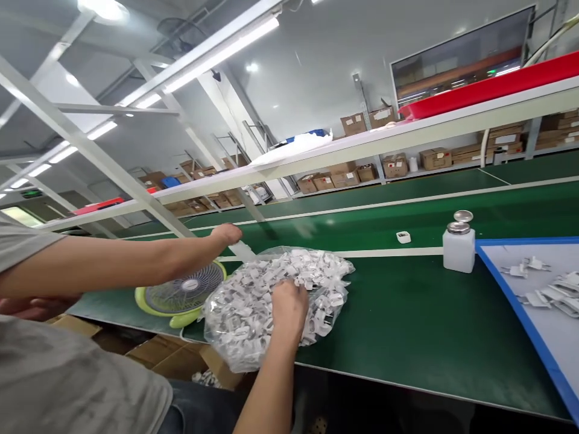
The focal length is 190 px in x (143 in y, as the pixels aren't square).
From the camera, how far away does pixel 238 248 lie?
29.93 inches

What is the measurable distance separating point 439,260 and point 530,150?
344.5 centimetres

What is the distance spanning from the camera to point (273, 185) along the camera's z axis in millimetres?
4520

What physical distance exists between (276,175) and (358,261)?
421mm

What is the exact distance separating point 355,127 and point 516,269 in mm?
2958

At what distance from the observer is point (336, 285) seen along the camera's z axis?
488 mm

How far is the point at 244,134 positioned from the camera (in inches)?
139.93

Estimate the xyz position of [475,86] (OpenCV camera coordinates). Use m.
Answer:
(0.314, -0.295, 0.264)

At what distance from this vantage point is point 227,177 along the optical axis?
2.138ft

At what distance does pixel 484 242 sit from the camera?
42.4 centimetres

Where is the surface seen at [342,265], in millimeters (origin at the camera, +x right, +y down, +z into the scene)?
(159, 191, 548)

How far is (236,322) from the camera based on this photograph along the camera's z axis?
0.501 m

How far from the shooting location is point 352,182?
10.705 feet

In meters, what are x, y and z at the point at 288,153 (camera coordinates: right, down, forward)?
(0.000, -0.229, 0.518)

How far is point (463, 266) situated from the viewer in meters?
0.378

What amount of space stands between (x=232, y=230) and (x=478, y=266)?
27.27 inches
